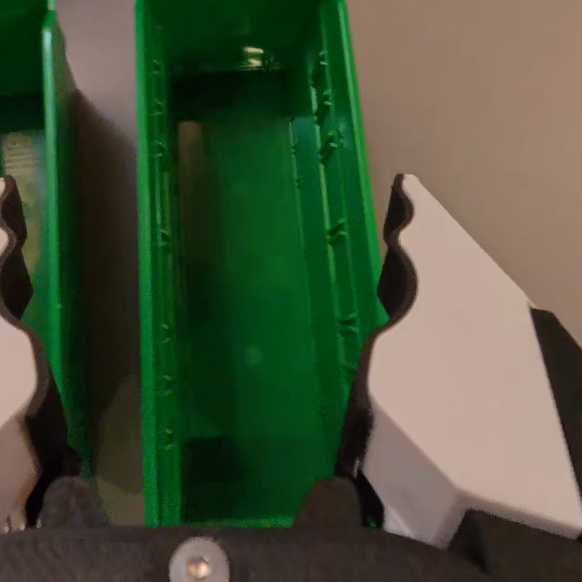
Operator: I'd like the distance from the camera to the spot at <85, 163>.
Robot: about 12.2 in
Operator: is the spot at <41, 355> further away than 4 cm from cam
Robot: yes
